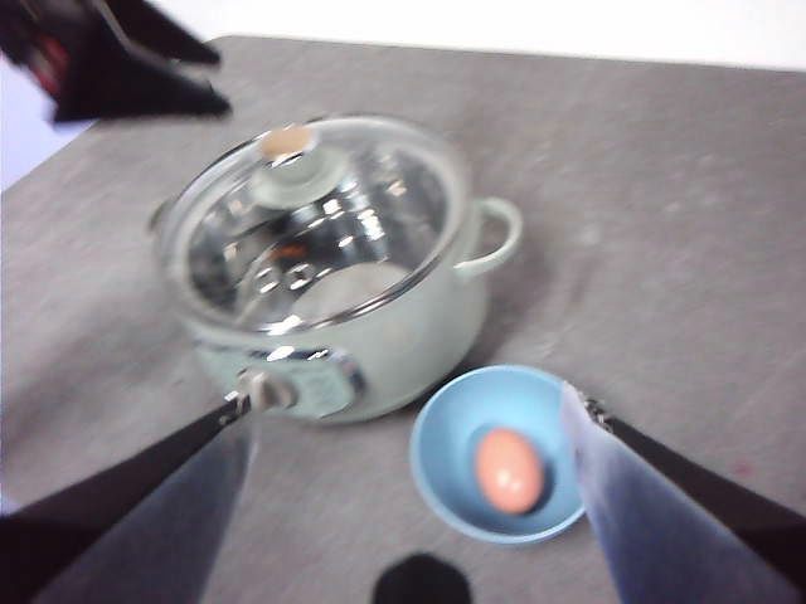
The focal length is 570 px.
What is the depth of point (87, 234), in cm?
68.0
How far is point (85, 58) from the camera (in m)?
0.256
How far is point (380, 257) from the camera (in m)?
0.527
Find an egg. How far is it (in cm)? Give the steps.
Position in the image: (510, 467)
Endpoints: (509, 429), (509, 514)
Size in pixels = 514 - 429 = 85 px
Actual size: about 5.4 cm
Distance = focal length * actual size / size in pixels = 570 * 5.4 / 85 = 36.2 cm
